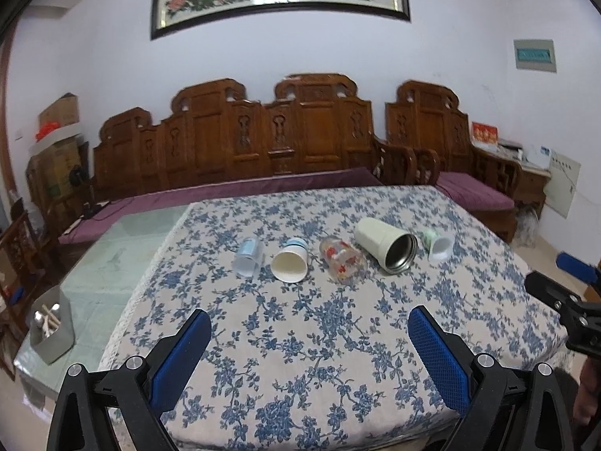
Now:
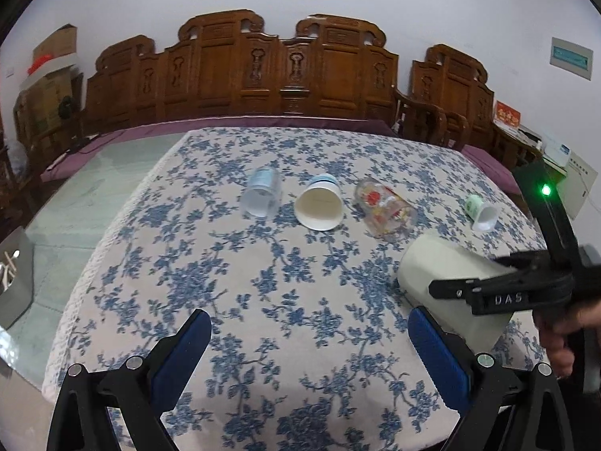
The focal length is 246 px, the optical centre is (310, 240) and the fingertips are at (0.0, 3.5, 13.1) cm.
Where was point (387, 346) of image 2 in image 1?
[337, 361]
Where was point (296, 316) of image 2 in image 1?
[271, 344]
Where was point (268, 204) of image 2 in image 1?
[254, 266]
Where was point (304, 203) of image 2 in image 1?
[278, 264]
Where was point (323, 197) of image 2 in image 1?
[291, 258]
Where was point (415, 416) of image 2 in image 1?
[358, 410]
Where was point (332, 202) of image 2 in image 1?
[298, 261]
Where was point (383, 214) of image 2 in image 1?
[339, 264]
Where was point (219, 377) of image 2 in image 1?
[219, 384]
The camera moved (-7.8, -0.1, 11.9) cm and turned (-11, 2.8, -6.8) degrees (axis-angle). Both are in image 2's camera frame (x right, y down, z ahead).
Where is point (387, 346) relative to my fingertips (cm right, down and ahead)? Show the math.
Match in image 1: (337, 361)
Lens distortion: too large to triangulate
Depth by eye ≈ 23.8 cm
Right of the camera ≈ 8.3 cm
Down from the camera ≈ 11.4 cm
From the fingertips = (right, down, depth) - fingertips = (8.3, 11.4, 23.8) - (0.0, 3.5, 13.1) = (8.3, 7.9, 10.7) cm
Would closing now pinch that exact spot? no
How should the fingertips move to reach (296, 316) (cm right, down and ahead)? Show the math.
Match in image 1: (271, 344)
Lens distortion: too large to triangulate
Depth by eye ≈ 25.8 cm
Right of the camera ≈ -1.5 cm
Down from the camera ≈ 8.3 cm
From the fingertips = (right, down, depth) - fingertips = (-1.5, 8.3, 25.8) - (0.0, 3.5, 13.1) = (-1.5, 4.8, 12.7) cm
Would closing now pinch that exact spot? no
